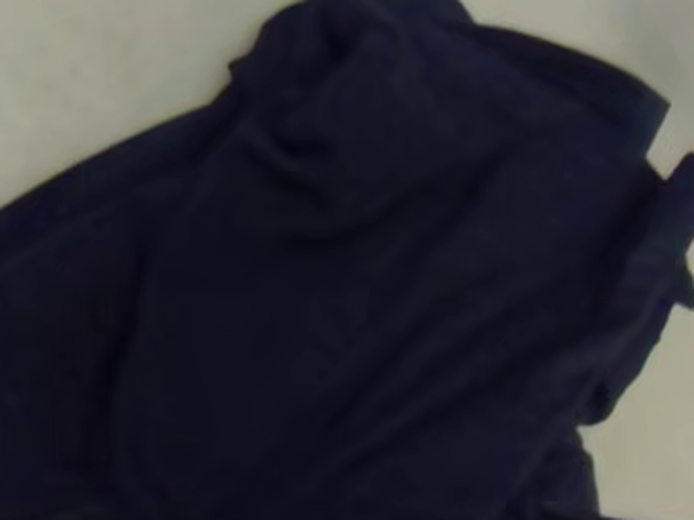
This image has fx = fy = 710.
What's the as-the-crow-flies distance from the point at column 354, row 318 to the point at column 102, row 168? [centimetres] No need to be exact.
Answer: about 10 cm
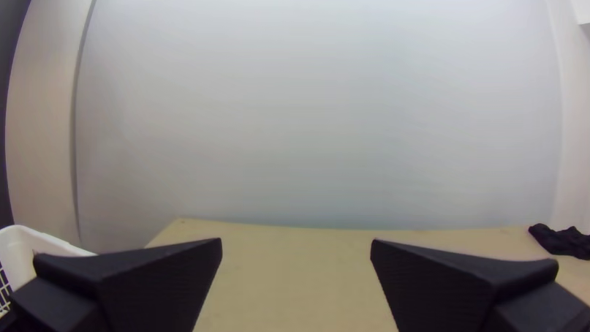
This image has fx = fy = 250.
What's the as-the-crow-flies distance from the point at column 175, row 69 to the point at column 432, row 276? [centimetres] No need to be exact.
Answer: about 63 cm
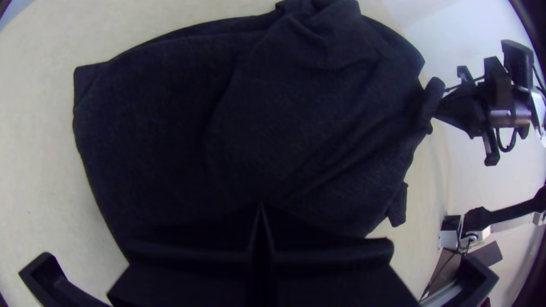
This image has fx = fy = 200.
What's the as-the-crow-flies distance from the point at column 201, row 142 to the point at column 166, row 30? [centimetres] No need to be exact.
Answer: about 8 cm
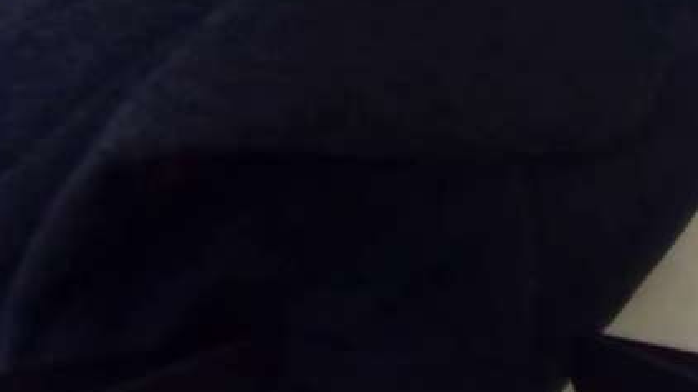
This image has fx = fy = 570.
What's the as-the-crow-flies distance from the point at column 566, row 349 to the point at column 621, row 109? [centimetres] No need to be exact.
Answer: about 5 cm
